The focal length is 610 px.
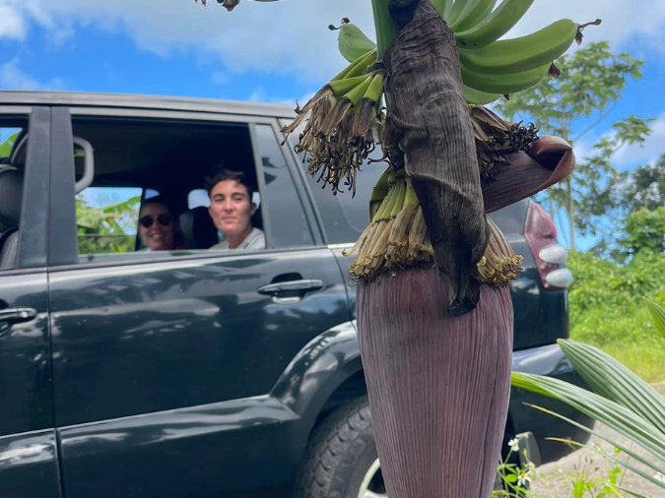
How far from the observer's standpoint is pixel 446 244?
277 millimetres

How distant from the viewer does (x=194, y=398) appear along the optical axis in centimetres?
166

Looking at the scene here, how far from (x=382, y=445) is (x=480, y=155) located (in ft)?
0.54

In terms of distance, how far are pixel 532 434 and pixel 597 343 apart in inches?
161

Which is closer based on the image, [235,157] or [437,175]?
[437,175]

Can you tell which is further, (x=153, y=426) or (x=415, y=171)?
(x=153, y=426)

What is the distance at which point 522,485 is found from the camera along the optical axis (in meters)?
1.55

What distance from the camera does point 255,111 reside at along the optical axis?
2.12 meters

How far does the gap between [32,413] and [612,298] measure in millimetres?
7322

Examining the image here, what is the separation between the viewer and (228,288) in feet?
5.77

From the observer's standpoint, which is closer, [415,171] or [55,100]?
[415,171]

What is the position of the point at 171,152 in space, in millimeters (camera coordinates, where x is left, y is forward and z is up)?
(715, 2698, 432)

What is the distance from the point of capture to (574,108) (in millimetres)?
10767

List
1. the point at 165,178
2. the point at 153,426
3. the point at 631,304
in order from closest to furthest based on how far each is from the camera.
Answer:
the point at 153,426, the point at 165,178, the point at 631,304

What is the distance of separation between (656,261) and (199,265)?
8.74 meters

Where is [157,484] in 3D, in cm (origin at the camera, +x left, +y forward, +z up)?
(46, 159, -62)

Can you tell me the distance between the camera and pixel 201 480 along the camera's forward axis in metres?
1.63

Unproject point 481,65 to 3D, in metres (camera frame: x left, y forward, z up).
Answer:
(-0.09, 0.39, 0.12)

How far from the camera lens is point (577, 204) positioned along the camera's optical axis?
1453 cm

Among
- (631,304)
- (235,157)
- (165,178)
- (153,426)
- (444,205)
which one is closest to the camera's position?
(444,205)

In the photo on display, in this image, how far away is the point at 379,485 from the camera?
74.8 inches

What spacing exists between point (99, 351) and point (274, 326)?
1.58 feet

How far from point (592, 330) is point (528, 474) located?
16.3ft
